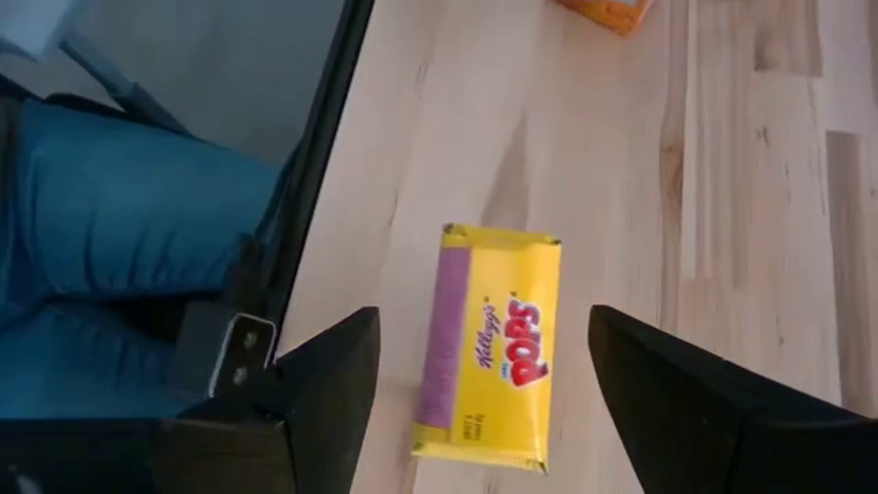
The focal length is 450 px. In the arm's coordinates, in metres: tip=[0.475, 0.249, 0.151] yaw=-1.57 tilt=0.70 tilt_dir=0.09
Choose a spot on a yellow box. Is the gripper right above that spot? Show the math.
Yellow box: at (486, 389)
Spot straight below the gripper: (489, 337)
Error right in the picture ≈ -0.001 m
Error up in the picture ≈ -0.015 m
Picture right, in the arm's axes = (cos(yaw), sin(yaw)) = (cos(-1.57), sin(-1.57)) = (0.001, -1.000)
Picture up, in the arm's axes = (-sin(yaw), cos(yaw)) = (1.000, 0.001)
Move = error right · picture right + error up · picture up = -0.001 · (0.001, -1.000) + (-0.015) · (1.000, 0.001) = (-0.015, 0.001) m
New position = tip + move = (0.475, 0.249) + (-0.015, 0.001) = (0.460, 0.250) m
Distance to move = √((-0.015)² + 0.001²) = 0.015 m
Lined up (within 0.02 m)? 0.015 < 0.02, so yes
